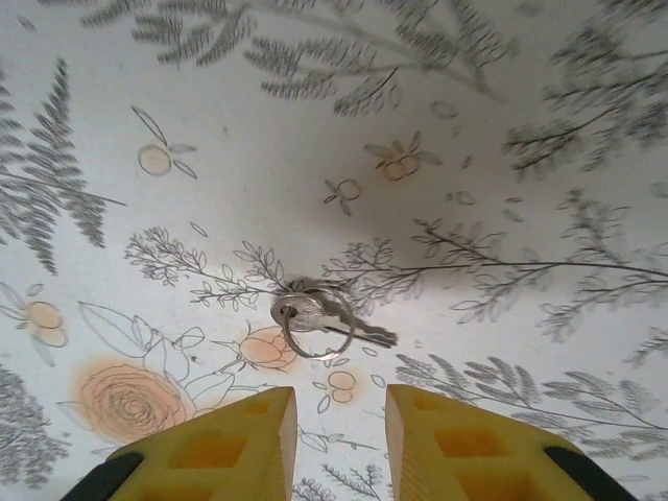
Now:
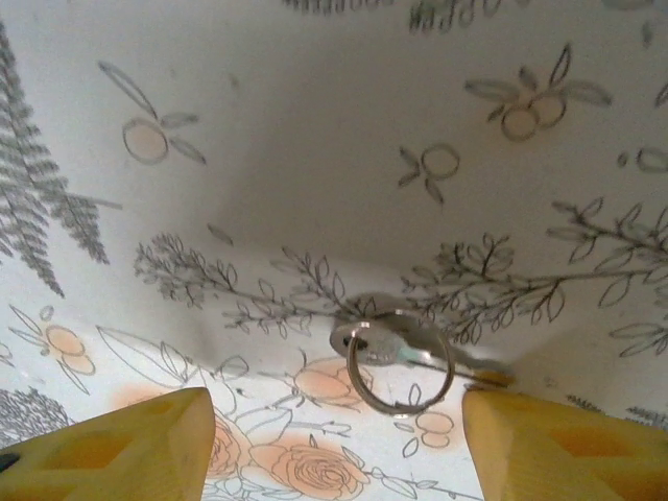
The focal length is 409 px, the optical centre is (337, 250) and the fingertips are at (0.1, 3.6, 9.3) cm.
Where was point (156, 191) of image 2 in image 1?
[155, 195]
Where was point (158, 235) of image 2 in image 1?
[150, 227]
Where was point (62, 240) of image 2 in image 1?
[68, 227]
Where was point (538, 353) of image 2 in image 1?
[409, 322]
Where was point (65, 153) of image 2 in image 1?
[89, 163]
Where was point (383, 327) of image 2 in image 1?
[309, 299]
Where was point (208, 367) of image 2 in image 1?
[170, 338]
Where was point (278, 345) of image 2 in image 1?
[231, 316]
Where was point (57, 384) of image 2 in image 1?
[24, 358]
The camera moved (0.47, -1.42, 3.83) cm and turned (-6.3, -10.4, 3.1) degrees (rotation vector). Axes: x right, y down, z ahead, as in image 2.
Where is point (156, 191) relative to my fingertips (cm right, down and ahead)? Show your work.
In image 1: (155, 195)
Lens distortion: small
Without the rotation = (155, 195) rotated by (6.3, 10.4, -3.1) degrees = (232, 161)
Shift in x = 232 - 156 = 76 px
Pixels from centre = 232 - 337 = -105 px
Depth = (focal length · move right - pixels from centre · move ahead) / shift = (409 · 0.47 - (-105) · 3.83) / 76 = (192.23 - (-402.15)) / 76 = 594.38 / 76 = 7.8 cm
Right of the camera = (x - centre x) · depth / focal length = (156 - 337) · 7.8 / 409 = -3.5 cm
Down from the camera = (y - centre y) · depth / focal length = (191 - 250) · 7.8 / 409 = -1.1 cm
Offset = (right, down, depth) - fingertips = (-3.5, -1.1, 7.8) - (0.1, 3.6, 9.3) = (-3.6, -4.7, -1.5) cm
Is that point where the fingertips would close? no
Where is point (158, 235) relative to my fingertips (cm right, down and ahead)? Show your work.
In image 1: (150, 227)
Lens distortion: small
Without the rotation = (150, 227) rotated by (6.3, 10.4, -3.1) degrees = (230, 192)
Shift in x = 230 - 158 = 72 px
Pixels from centre = 230 - 337 = -107 px
Depth = (focal length · move right - pixels from centre · move ahead) / shift = (409 · 0.47 - (-107) · 3.83) / 72 = (192.23 - (-409.81)) / 72 = 602.04 / 72 = 8.4 cm
Right of the camera = (x - centre x) · depth / focal length = (158 - 337) · 8.4 / 409 = -3.7 cm
Down from the camera = (y - centre y) · depth / focal length = (235 - 250) · 8.4 / 409 = -0.3 cm
Offset = (right, down, depth) - fingertips = (-3.7, -0.3, 8.4) - (0.1, 3.6, 9.3) = (-3.8, -3.9, -0.9) cm
Is that point where the fingertips would close? no
